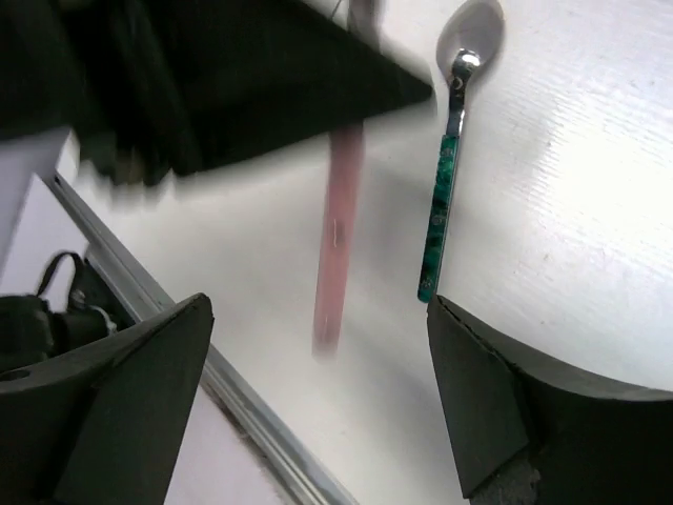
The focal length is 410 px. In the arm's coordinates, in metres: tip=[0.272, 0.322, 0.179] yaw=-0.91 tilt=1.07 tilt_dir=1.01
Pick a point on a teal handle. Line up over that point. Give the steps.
Teal handle: pixel (435, 237)
Where the gripper would land: (450, 300)
Offset right in the image ≈ -0.005 m
Offset up in the image ≈ 0.044 m
Image right, in the arm's axes = (cos(yaw), sin(yaw)) = (cos(-0.91), sin(-0.91)) = (0.614, -0.790)
Image up, in the arm's axes = (-sin(yaw), cos(yaw)) = (0.790, 0.614)
Move = offset right × image right + offset up × image up = -0.005 × (0.614, -0.790) + 0.044 × (0.790, 0.614) = (0.032, 0.031) m
New position = tip + move = (0.272, 0.322) + (0.032, 0.031) = (0.304, 0.353) m
Length of the move = √(0.032² + 0.031²) = 0.045 m
Lined up before the move (within 0.02 m)? 0.045 ≥ 0.02, so no
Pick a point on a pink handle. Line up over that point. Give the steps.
Pink handle: pixel (342, 207)
Where the gripper would land: (450, 300)
Offset right in the image ≈ -0.085 m
Offset up in the image ≈ 0.073 m
Image right, in the arm's axes = (cos(yaw), sin(yaw)) = (cos(-0.91), sin(-0.91)) = (0.614, -0.790)
Image up, in the arm's axes = (-sin(yaw), cos(yaw)) = (0.790, 0.614)
Move = offset right × image right + offset up × image up = -0.085 × (0.614, -0.790) + 0.073 × (0.790, 0.614) = (0.005, 0.112) m
New position = tip + move = (0.272, 0.322) + (0.005, 0.112) = (0.277, 0.434) m
Length of the move = √(0.005² + 0.112²) = 0.112 m
Lined up before the move (within 0.02 m)? 0.112 ≥ 0.02, so no
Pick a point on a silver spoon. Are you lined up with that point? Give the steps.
Silver spoon: pixel (470, 37)
Where the gripper would land: (450, 300)
Offset right in the image ≈ 0.022 m
Offset up in the image ≈ 0.177 m
Image right, in the arm's axes = (cos(yaw), sin(yaw)) = (cos(-0.91), sin(-0.91)) = (0.614, -0.790)
Image up, in the arm's axes = (-sin(yaw), cos(yaw)) = (0.790, 0.614)
Move = offset right × image right + offset up × image up = 0.022 × (0.614, -0.790) + 0.177 × (0.790, 0.614) = (0.153, 0.091) m
New position = tip + move = (0.272, 0.322) + (0.153, 0.091) = (0.425, 0.413) m
Length of the move = √(0.153² + 0.091²) = 0.178 m
Lined up (within 0.02 m)? 0.178 ≥ 0.02, so no
